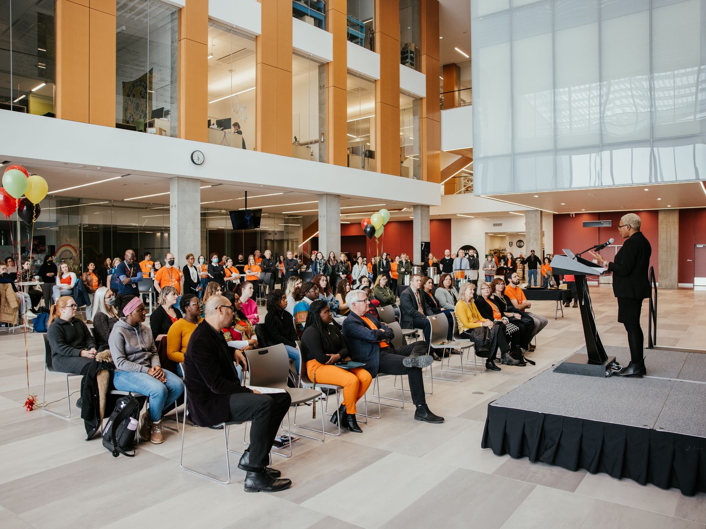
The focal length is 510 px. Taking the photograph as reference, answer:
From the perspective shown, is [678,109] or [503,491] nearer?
[503,491]

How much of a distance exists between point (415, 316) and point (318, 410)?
109 inches

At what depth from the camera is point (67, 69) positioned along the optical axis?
37.6ft

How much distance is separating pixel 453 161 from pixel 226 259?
14.7m

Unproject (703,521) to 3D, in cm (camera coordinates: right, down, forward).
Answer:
(218, 160, 319)

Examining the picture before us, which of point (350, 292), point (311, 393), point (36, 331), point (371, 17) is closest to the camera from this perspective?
point (311, 393)

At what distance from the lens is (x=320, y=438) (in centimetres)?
470

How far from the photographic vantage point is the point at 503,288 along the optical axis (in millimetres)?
8467

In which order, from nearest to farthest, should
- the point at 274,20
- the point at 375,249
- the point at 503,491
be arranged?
the point at 503,491
the point at 274,20
the point at 375,249

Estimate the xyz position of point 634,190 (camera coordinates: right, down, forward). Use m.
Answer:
(8.78, -2.29, 15.93)

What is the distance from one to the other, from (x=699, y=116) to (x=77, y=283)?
15415mm

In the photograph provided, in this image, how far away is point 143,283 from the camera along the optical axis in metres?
12.5

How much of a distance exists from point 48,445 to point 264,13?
47.7ft

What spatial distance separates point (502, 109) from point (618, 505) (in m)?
14.1

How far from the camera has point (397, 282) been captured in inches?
730

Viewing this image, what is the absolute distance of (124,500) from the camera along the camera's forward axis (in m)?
3.47

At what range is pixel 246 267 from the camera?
51.0 ft

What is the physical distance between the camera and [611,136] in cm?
1397

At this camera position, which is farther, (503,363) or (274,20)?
(274,20)

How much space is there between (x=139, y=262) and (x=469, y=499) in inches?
721

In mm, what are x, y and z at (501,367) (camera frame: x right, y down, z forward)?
(2223, 1543, 7647)

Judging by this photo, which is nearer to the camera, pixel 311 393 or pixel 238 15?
pixel 311 393

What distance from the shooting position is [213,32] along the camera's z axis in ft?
48.2
